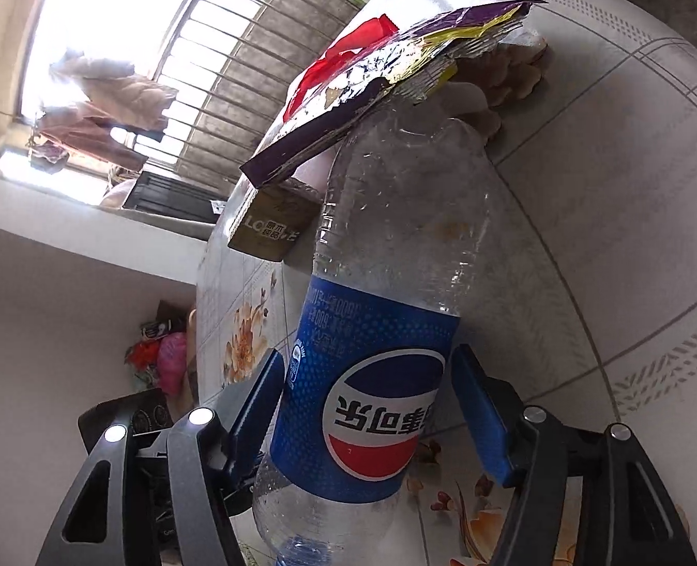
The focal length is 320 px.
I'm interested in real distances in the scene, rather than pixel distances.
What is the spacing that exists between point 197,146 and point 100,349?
1.66 m

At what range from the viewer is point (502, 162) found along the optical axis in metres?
0.13

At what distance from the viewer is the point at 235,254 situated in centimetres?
42.6

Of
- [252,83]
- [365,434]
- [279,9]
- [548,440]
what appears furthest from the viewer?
[252,83]

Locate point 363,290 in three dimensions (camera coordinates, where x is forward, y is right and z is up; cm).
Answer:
(9.8, 0.5, -0.2)

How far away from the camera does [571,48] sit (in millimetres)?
99

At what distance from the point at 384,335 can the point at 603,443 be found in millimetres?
73

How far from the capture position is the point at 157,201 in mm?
1491

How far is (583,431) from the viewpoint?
63mm

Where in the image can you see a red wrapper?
[347,52]

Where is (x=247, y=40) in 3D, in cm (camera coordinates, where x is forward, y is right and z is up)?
(159.0, -69.9, 160.7)

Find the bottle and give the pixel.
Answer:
(368, 398)

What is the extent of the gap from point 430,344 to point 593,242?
2.86 inches

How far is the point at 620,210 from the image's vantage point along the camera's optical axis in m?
0.08

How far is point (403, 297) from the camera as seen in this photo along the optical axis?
0.10 m

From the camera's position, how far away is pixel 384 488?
0.10m

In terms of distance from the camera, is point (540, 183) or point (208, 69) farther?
point (208, 69)

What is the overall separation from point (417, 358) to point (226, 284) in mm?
385

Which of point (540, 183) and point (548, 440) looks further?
point (540, 183)
